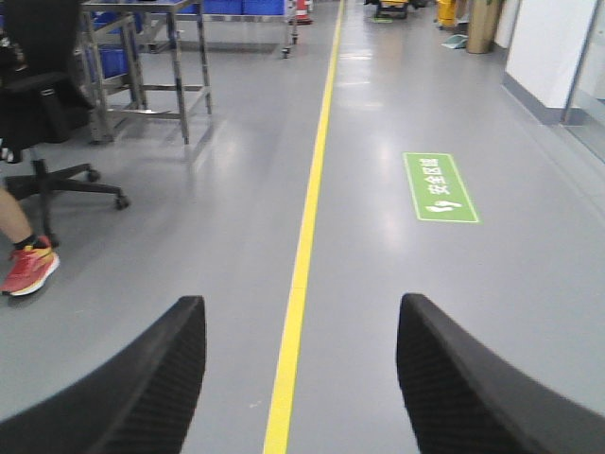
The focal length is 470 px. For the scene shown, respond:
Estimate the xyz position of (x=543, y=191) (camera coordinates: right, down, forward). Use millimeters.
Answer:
(1204, -100, 2321)

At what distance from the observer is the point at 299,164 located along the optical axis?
2598 millimetres

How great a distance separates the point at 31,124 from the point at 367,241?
1377mm

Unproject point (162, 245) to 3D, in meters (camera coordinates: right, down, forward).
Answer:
(-0.572, 0.140, 1.928)

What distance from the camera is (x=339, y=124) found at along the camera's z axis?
3.128 meters

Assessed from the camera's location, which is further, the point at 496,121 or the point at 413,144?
the point at 496,121

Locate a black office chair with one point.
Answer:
(38,105)

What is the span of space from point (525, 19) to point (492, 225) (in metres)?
2.307

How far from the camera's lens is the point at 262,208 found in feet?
7.149

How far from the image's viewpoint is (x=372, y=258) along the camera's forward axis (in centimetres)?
184.6

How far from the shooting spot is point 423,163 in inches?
102.75

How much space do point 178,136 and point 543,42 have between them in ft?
8.430

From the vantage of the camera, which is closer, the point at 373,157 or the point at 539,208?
the point at 539,208

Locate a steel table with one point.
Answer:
(152, 77)

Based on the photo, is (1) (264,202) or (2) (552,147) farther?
(2) (552,147)

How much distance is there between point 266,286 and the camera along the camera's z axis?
5.583ft

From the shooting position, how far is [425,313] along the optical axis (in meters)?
0.104

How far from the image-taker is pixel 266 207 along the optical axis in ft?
7.177

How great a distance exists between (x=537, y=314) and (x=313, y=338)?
2.511 feet
